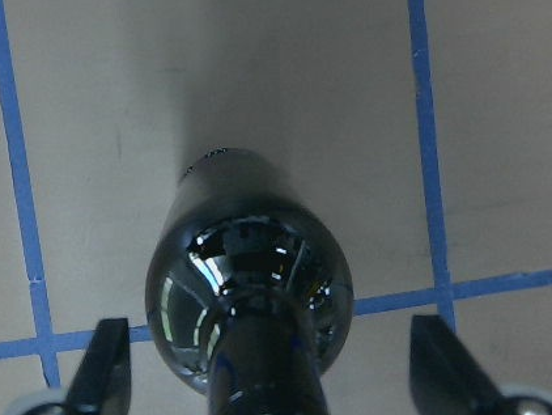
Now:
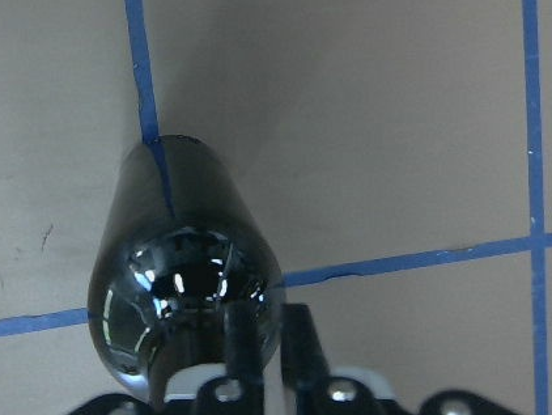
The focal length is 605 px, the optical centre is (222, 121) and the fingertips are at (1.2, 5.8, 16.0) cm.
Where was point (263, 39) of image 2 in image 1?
[541, 27]
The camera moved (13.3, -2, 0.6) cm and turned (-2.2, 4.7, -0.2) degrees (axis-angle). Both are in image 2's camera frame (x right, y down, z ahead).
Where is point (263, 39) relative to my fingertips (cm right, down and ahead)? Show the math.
In image 1: (541, 27)
Lens distortion: small
Corrected for the turn = (541, 27) rotated by (2.2, -4.7, 0.2) degrees = (482, 8)
Disparity in x = 482 − 263 = 219 px
Pixels from centre = 482 − 222 = 260 px
Depth = (focal length × move right − pixels from centre × move ahead) ÷ disparity = (605 × 13.3 − 260 × 0.6) ÷ 219 = (8046.5 − 156) ÷ 219 = 7890.5 ÷ 219 = 36.0 cm
Right of the camera = (x − centre x) × depth ÷ focal length = (263 − 222) × 36.0 ÷ 605 = 2.4 cm
Down from the camera = (y − centre y) × depth ÷ focal length = (39 − 121) × 36.0 ÷ 605 = -4.9 cm
From the fingertips = (right, down, depth) − fingertips = (2.4, -4.9, 36.0) − (1.2, 5.8, 16.0) = (1.2, -10.7, 20.0) cm
Between the fingers? no
